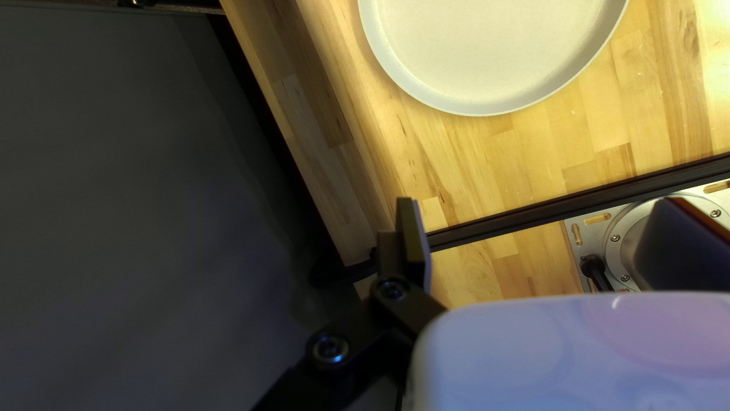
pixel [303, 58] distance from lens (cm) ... 46
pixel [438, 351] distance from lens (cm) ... 7
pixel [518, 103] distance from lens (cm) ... 42
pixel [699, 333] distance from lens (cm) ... 7
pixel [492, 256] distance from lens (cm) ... 51
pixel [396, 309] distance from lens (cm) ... 10
